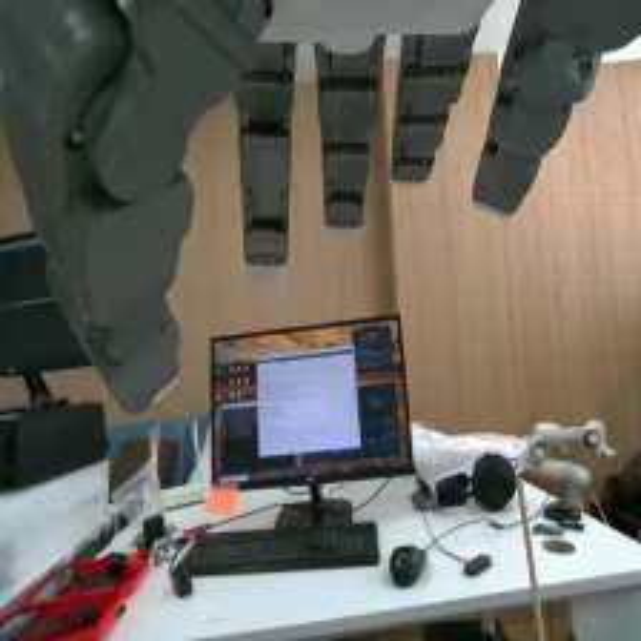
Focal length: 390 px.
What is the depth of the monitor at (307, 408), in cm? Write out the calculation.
True size ≈ 51.4 cm
Edges: (213, 417), (403, 399)
Size in pixels = √((403 - 213)² + (417 - 399)²) = 191 px
Distance = focal length × true size / size in pixels = 390 × 51.4 / 191 = 105.0 cm
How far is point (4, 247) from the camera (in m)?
1.16
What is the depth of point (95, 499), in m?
1.16
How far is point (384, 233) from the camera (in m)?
2.87
